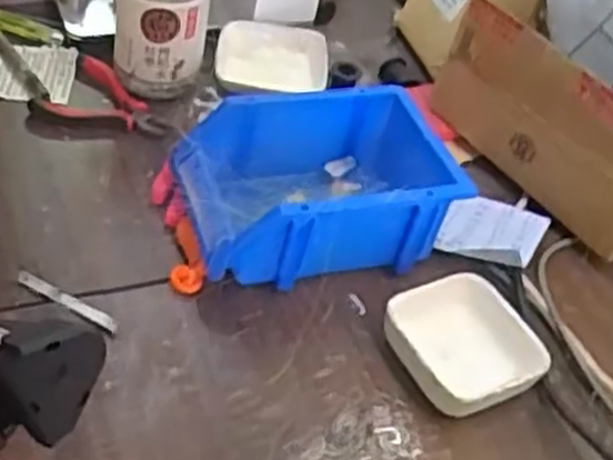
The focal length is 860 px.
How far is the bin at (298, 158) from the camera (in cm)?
63.0
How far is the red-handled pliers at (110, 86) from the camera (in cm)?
74.4
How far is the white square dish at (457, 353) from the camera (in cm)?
55.2
